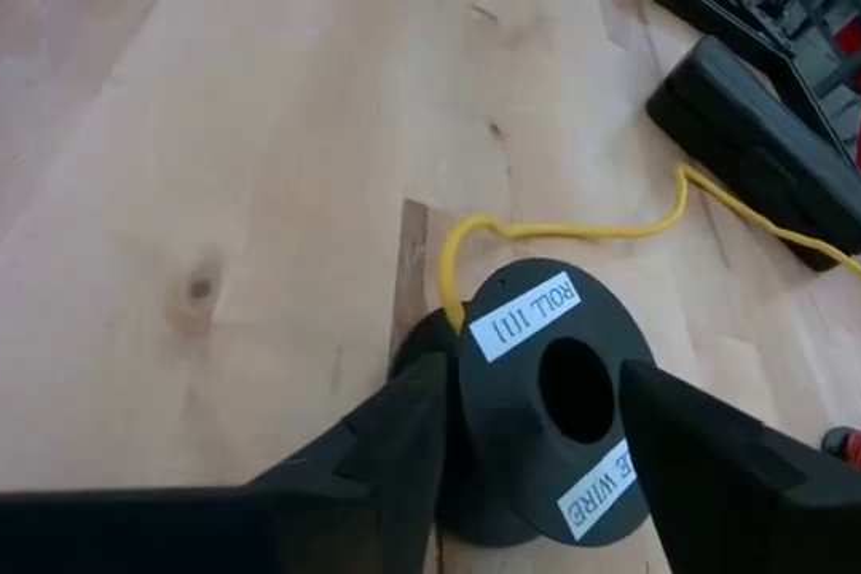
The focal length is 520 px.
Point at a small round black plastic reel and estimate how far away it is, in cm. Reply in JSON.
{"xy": [539, 479], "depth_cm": 10.6}
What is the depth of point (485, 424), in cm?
10.4
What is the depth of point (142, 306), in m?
0.120
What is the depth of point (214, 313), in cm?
12.8
